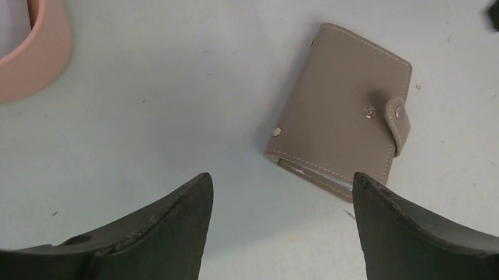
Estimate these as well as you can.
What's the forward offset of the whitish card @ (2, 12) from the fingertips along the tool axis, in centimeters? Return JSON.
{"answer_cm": 8.1}
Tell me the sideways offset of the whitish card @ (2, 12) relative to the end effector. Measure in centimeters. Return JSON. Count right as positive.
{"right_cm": -15.2}
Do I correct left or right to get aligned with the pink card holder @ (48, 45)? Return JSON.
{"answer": "left"}
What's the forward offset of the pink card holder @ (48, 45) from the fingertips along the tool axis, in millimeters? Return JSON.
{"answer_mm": 62}
